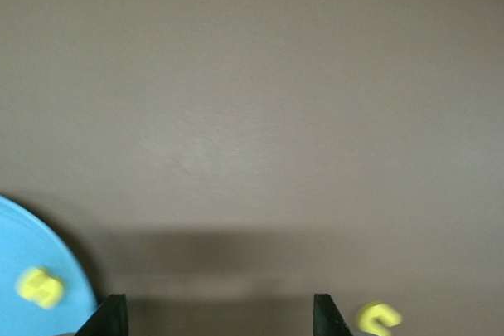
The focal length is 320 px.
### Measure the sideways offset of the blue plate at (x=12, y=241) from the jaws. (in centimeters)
left by 13.7 cm

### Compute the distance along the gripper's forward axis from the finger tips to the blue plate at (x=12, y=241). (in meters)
approx. 0.042 m

